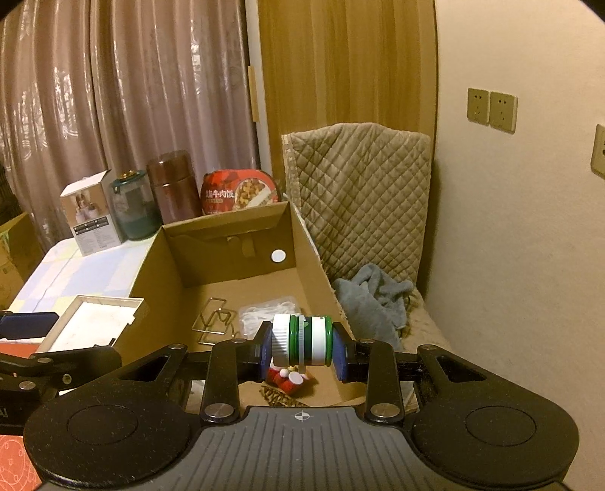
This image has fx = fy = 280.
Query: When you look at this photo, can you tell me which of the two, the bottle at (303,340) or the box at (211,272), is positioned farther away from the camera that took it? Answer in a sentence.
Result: For the bottle at (303,340) versus the box at (211,272), the deeper object is the box.
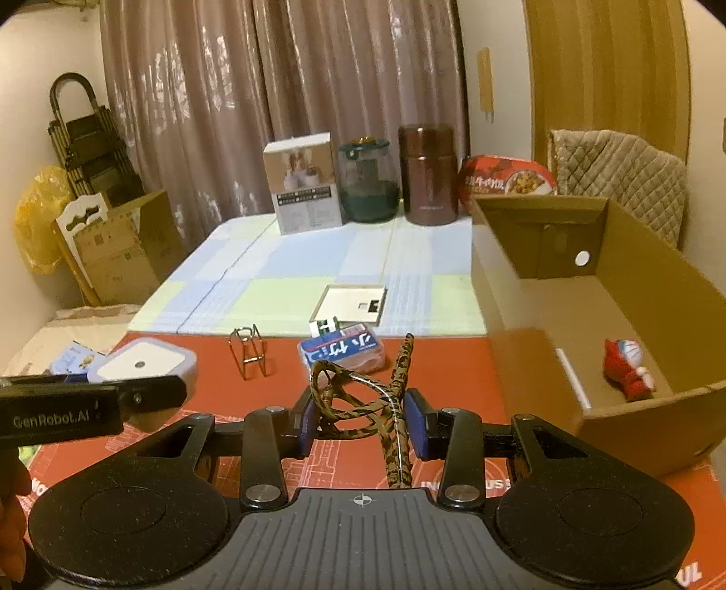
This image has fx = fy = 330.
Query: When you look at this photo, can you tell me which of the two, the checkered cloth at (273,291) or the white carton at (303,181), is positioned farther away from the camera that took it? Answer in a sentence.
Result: For the checkered cloth at (273,291) versus the white carton at (303,181), the deeper object is the white carton.
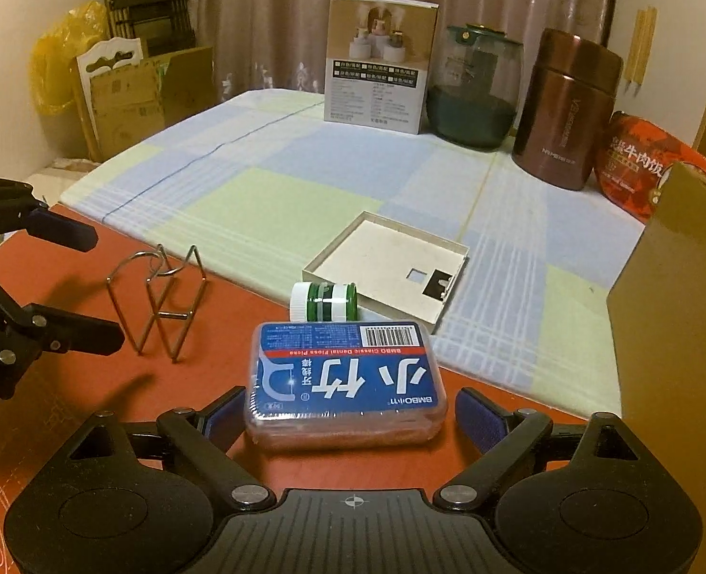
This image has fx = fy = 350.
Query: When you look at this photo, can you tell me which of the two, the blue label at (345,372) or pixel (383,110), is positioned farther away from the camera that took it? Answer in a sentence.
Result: For the blue label at (345,372) versus pixel (383,110), the deeper object is pixel (383,110).
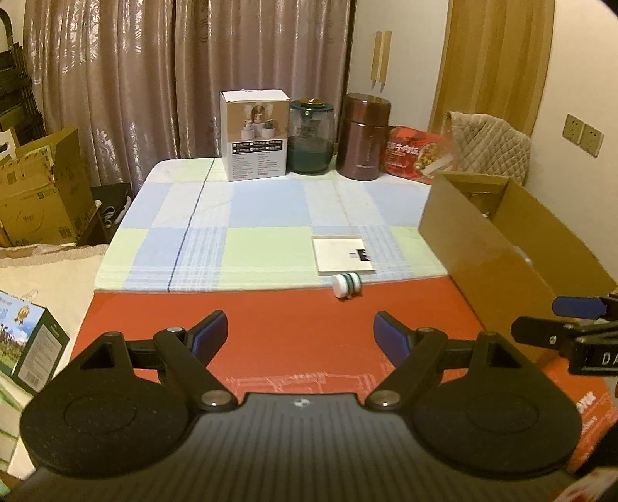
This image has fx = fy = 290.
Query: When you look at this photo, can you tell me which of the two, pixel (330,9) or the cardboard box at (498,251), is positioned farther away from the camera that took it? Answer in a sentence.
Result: For pixel (330,9) versus the cardboard box at (498,251), the deeper object is pixel (330,9).
